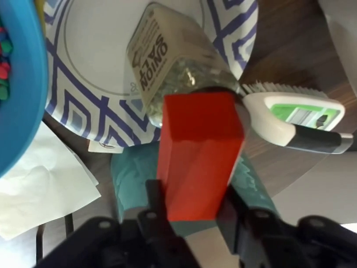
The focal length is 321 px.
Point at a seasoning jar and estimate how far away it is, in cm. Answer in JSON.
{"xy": [178, 66], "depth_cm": 16.8}
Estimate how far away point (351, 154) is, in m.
1.430
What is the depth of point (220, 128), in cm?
13.0
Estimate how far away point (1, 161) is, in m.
0.178
